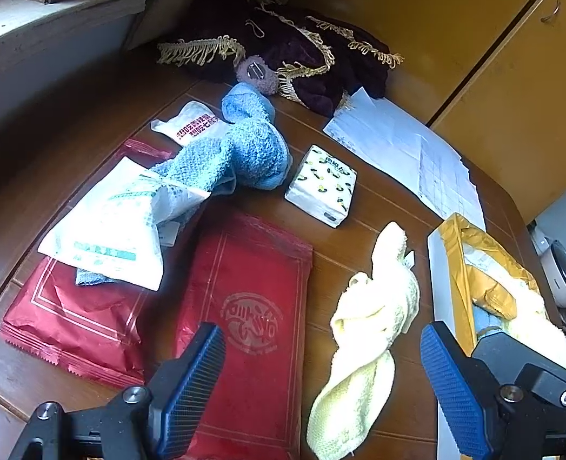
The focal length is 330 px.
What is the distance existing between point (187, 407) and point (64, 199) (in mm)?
182

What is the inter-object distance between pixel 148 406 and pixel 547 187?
925 mm

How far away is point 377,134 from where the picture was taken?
466mm

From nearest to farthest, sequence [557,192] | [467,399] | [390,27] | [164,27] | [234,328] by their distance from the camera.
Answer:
[467,399], [234,328], [164,27], [390,27], [557,192]

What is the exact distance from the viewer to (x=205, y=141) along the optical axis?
0.727 feet

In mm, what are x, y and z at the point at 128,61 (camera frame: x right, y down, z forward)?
(-183, -192, 320)

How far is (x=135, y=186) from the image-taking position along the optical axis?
0.553 ft

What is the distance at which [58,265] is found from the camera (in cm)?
14.6

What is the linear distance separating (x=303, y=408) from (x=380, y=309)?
0.078 m

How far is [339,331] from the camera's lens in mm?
208

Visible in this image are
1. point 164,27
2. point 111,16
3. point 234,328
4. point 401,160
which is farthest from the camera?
point 401,160

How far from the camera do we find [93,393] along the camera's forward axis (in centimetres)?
13.3

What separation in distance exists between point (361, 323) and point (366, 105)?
1.406 ft

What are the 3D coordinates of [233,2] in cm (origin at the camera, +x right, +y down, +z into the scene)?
(-6.9, -27.6, 33.6)

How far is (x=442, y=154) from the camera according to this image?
22.17 inches

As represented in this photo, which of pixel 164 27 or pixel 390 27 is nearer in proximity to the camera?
pixel 164 27

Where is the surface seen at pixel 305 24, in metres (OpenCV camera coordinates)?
(0.027, -0.333, 0.466)

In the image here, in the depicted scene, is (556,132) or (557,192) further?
(557,192)

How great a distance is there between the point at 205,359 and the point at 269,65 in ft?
1.254

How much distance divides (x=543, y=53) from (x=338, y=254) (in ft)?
2.044

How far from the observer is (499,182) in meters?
0.680

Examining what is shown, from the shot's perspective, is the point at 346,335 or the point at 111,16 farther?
the point at 111,16

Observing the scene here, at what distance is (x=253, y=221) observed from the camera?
24.1 centimetres
